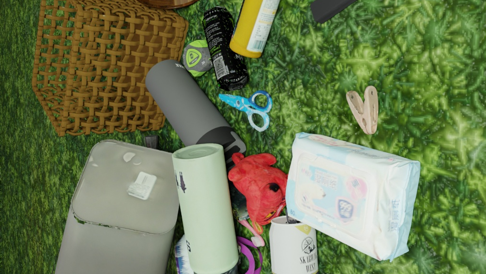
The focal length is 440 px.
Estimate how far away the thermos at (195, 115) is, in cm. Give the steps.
Edge pixels: (152, 66), (232, 167)
Real span across the line of sight ≈ 22.7 cm
Span in pixels = √((232 - 152)² + (167 - 66)²) = 129 px
Distance from the camera = focal length × real span / span in pixels = 440 × 22.7 / 129 = 77.4 cm
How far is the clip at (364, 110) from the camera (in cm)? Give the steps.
Edge pixels: (356, 91), (368, 134)
Real span across the line of sight ≈ 5.5 cm
Span in pixels = √((368 - 356)² + (134 - 91)²) = 45 px
Distance from the camera = focal length × real span / span in pixels = 440 × 5.5 / 45 = 53.8 cm
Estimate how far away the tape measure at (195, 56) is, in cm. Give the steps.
Edge pixels: (196, 39), (196, 77)
Real span across the line of sight ≈ 6.8 cm
Span in pixels = 77 - 39 = 38 px
Distance from the camera = focal length × real span / span in pixels = 440 × 6.8 / 38 = 78.7 cm
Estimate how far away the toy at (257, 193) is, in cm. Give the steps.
Edge pixels: (234, 152), (269, 222)
Real span across the line of sight ≈ 11.8 cm
Span in pixels = √((269 - 234)² + (222 - 152)²) = 78 px
Distance from the camera = focal length × real span / span in pixels = 440 × 11.8 / 78 = 66.6 cm
